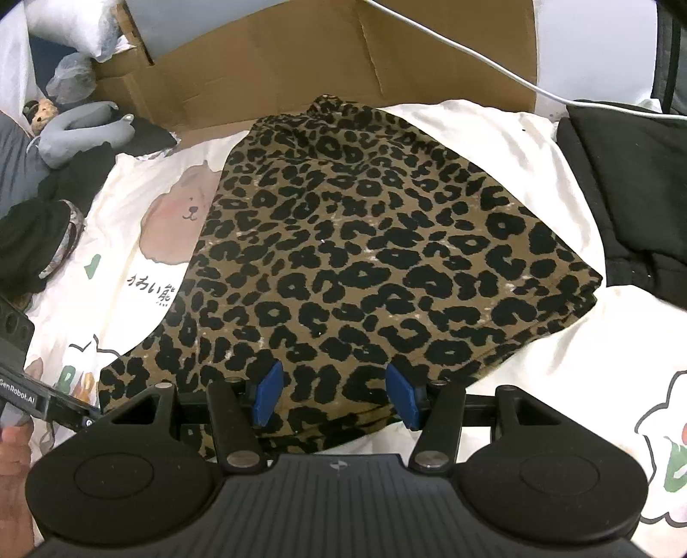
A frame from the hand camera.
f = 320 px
Give me the depth of the folded leopard-print garment seen at (378, 258). Give it in m. 0.240 metres.
How far do you reckon the surface at (369, 197) is from the cardboard box seen at (344, 52), in m? 0.326 metres.
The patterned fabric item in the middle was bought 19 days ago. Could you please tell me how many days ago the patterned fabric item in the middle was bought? It was bought 19 days ago.
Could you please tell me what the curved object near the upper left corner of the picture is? It looks like a grey neck pillow.
Roughly how far is the white printed sheet seen at (494, 142) from the surface at (250, 518) in the actual scene, in m? 0.384 metres.
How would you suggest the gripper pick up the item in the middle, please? Pinch the fabric gently through all its layers near a folded edge, then lift slowly so that it stays folded.
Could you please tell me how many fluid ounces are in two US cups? 16 US fluid ounces
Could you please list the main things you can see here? Leopard-print fabric, printed sheet, cardboard, white cable, dark cloth, grey neck pillow, gripper
Need depth of the white printed sheet seen at (494, 142) from the camera. Give it in m. 0.302 metres.
